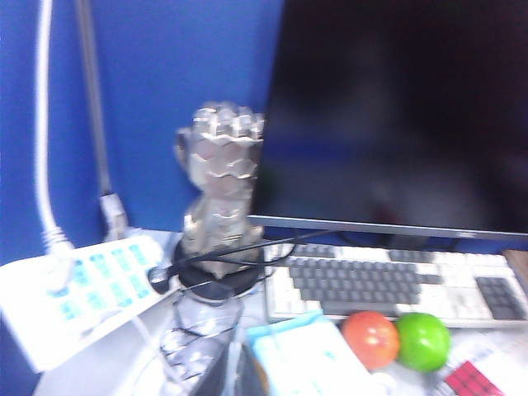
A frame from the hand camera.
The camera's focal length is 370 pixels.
side offset the pale blue packet at pixel x=309, y=359: 5.7 cm right
Gripper-view vertical move to the pale blue packet at pixel x=309, y=359: Down
the pale blue packet at pixel x=309, y=359 depth value: 48.4 cm
